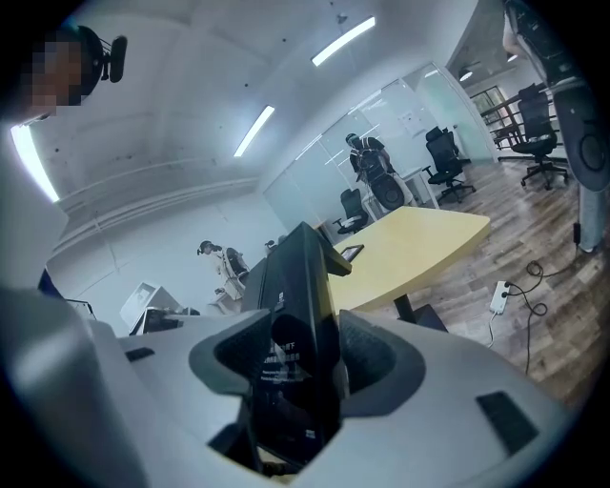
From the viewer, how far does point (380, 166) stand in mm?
1446

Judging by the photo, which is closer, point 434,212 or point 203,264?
point 434,212

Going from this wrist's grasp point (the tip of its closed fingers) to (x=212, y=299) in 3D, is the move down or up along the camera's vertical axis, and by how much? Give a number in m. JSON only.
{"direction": "down", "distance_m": 1.007}

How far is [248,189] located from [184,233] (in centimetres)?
213.0

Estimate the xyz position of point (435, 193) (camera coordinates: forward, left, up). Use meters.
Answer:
(2.087, -2.452, 0.892)

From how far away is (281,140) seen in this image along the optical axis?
308.5cm

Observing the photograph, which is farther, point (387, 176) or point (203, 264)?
point (203, 264)

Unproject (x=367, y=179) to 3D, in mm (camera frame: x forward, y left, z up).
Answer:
(1571, -751, 741)

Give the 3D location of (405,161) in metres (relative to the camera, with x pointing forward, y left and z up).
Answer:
(2.194, -1.910, 1.514)

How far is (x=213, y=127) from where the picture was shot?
213.7 centimetres

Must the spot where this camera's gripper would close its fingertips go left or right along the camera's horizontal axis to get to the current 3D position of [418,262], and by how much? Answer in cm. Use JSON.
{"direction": "right", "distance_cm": 30.6}

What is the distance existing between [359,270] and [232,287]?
1.967 meters

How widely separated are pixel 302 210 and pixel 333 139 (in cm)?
179.2

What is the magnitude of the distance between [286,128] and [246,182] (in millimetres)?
1695

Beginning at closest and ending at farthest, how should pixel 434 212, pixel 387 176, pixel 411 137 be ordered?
pixel 434 212
pixel 387 176
pixel 411 137

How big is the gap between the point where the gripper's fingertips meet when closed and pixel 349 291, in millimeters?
343

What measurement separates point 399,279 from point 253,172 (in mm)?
4264

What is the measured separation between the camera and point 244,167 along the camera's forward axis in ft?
11.106

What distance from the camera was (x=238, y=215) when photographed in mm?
3362

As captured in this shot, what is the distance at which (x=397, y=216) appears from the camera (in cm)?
68.5

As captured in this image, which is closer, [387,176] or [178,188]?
[387,176]

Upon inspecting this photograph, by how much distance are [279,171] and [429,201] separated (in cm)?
343.6

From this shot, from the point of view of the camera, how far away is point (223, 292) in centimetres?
203.8

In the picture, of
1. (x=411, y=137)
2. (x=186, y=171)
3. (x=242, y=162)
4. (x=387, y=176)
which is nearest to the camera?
(x=387, y=176)

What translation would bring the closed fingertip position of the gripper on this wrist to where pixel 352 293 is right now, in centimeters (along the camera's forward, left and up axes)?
(28.1, -14.2, -9.6)

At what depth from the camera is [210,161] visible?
2.196 m

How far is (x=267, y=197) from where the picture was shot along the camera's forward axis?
3983 mm
